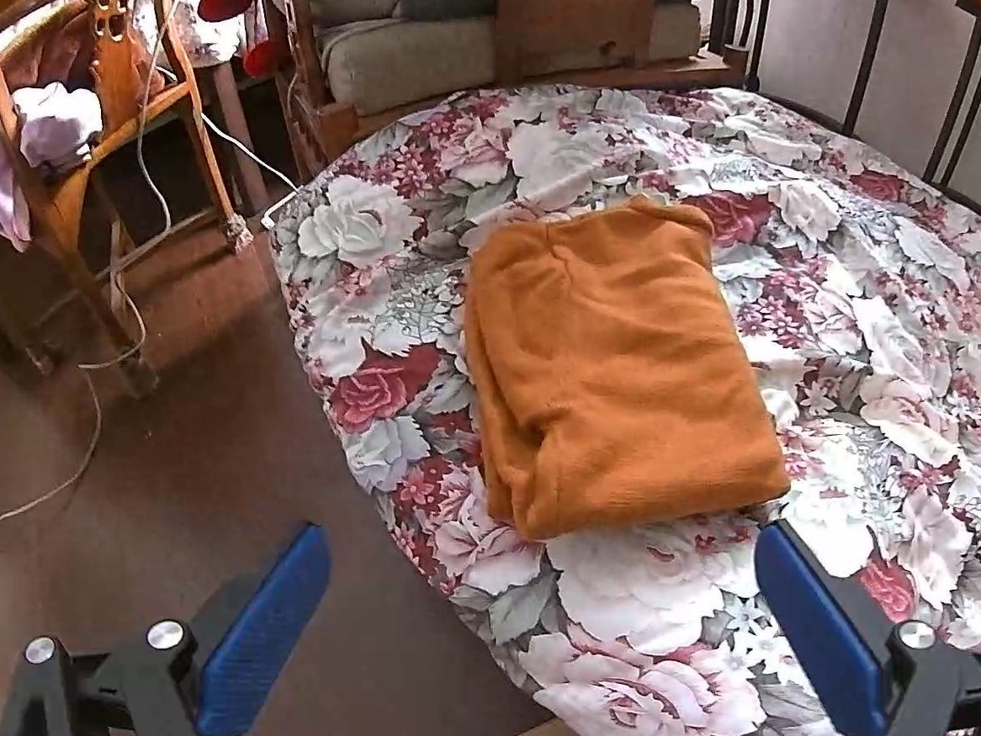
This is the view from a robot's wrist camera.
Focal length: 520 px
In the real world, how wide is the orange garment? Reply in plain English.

Roughly 14.5 centimetres.

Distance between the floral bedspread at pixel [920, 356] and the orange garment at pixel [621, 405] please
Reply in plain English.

Somewhere around 30.1 centimetres.

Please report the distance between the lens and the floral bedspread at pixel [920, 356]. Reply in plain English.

35.0 centimetres from the camera.

